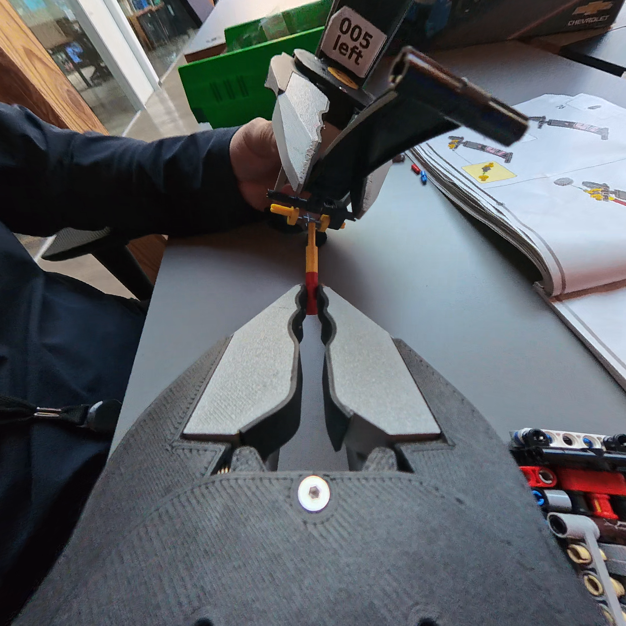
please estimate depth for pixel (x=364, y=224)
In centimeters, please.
26.9 centimeters
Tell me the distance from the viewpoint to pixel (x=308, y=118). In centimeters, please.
13.2 centimeters
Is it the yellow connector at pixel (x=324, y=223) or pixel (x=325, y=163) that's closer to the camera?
pixel (x=325, y=163)
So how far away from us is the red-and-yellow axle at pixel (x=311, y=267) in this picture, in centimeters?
14.6 centimeters
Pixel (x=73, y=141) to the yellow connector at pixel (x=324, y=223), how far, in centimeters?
31.9 centimeters
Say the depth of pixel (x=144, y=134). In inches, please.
115.4 inches
